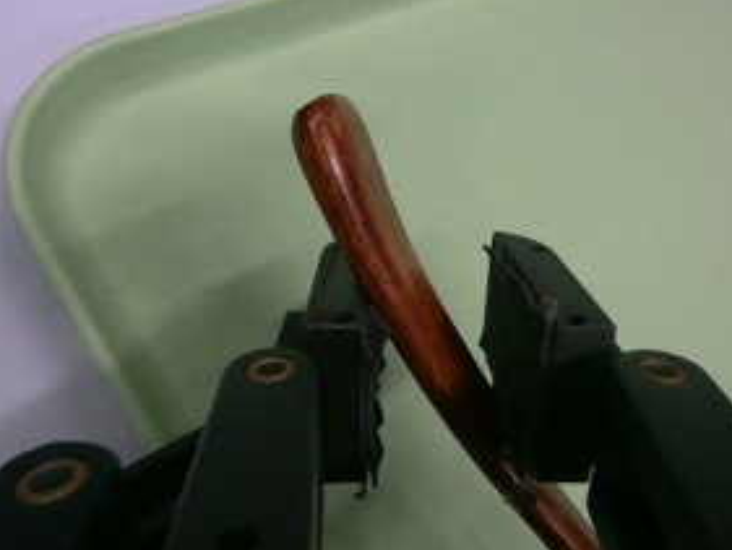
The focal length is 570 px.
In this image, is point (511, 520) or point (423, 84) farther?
point (423, 84)

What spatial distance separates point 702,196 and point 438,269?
3.98 inches

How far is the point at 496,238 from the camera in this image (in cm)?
9.8

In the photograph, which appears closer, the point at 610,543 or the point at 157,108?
the point at 610,543

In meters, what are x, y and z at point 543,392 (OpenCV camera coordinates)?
(0.024, 0.016, 0.075)

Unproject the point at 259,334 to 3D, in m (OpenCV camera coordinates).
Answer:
(-0.023, 0.013, 0.125)

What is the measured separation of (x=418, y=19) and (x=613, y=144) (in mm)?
72

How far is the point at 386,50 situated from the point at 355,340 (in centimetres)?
11.2

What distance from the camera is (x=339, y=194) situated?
78 mm

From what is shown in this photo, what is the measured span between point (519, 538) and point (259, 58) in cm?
13.3

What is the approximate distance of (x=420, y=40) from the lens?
0.542 ft

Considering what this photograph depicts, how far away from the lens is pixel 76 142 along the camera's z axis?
12.5 cm

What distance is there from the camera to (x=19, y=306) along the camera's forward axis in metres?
0.116

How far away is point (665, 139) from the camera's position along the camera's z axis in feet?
0.602

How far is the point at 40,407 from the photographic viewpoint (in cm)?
11.1

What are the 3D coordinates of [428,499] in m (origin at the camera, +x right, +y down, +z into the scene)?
(0.014, 0.049, 0.124)

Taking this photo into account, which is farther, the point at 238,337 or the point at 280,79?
the point at 280,79

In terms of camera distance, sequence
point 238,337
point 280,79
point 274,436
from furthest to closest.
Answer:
point 280,79 > point 238,337 > point 274,436

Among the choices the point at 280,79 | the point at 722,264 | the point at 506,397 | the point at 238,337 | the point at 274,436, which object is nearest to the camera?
the point at 274,436

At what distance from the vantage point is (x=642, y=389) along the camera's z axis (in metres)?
0.066

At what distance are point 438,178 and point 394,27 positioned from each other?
4.9cm

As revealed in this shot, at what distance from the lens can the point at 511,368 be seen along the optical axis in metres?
0.085

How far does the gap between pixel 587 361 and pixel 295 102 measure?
0.103 metres
